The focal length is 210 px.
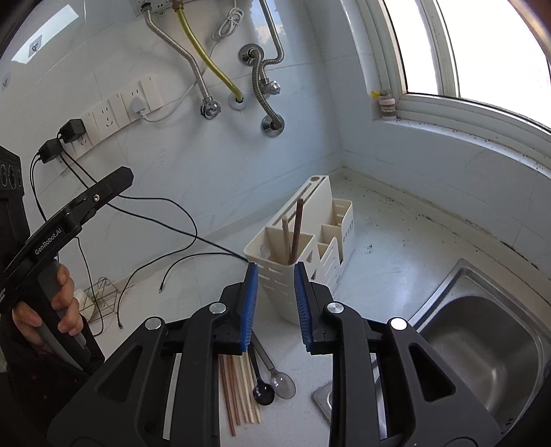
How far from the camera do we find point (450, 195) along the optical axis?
0.360 m

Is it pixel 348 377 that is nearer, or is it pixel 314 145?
pixel 348 377

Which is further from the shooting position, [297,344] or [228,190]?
[228,190]

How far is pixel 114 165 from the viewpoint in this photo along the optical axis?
40.7 cm

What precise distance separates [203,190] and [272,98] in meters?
0.314

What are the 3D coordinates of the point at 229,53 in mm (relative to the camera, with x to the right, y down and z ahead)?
(-113, -414, 403)

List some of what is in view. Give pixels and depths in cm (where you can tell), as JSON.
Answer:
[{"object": "cream utensil holder", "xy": [303, 250]}, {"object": "wire rack", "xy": [100, 295]}, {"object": "dark brown chopstick", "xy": [297, 230]}, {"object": "white counter", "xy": [395, 254], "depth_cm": 39.4}, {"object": "steel sink", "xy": [482, 350]}]

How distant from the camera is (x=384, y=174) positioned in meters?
0.548

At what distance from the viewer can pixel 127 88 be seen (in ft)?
1.099

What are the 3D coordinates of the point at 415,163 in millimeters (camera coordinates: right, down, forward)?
(345, -136, 424)

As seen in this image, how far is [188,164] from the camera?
499 millimetres

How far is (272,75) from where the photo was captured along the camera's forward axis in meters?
0.475

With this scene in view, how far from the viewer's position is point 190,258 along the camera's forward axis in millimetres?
579

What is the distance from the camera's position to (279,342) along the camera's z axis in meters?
0.319

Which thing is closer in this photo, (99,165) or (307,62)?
(99,165)

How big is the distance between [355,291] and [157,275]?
547 millimetres

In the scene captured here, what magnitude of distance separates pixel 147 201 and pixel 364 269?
547mm

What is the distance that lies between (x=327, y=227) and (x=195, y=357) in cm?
34.3
